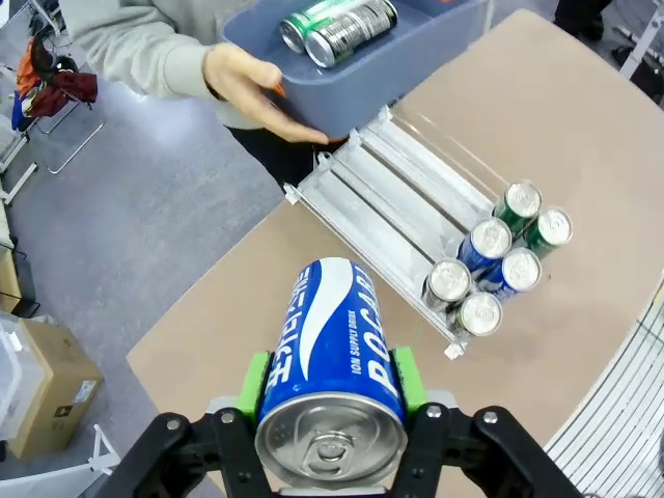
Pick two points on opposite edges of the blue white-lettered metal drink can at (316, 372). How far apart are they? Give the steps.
Physical size ≈ 4.3 cm
Edges: (269, 372), (394, 372)
Size in the image = 394 − 269 = 125 px
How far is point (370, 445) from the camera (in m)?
0.11
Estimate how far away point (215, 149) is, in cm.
176.1
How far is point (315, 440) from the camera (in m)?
0.10
